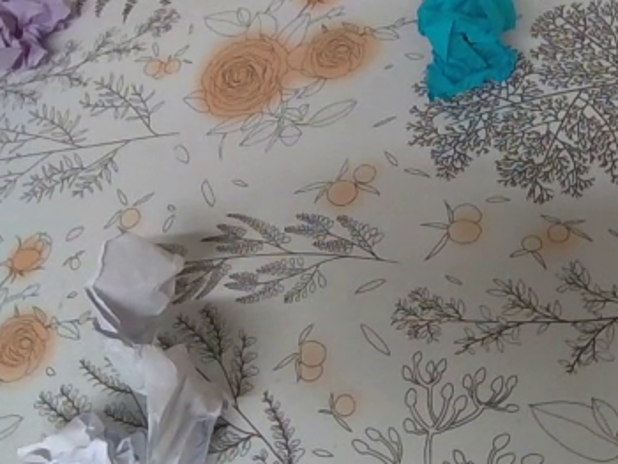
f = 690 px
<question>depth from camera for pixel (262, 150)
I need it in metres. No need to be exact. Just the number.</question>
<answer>0.28</answer>
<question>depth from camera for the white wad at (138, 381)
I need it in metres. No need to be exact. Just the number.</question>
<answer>0.23</answer>
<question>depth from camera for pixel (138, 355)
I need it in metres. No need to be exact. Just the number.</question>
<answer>0.21</answer>
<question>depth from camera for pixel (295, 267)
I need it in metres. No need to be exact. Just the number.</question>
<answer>0.25</answer>
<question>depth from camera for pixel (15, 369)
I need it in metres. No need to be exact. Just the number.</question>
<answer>0.27</answer>
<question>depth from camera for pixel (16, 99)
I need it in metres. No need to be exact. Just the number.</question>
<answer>0.33</answer>
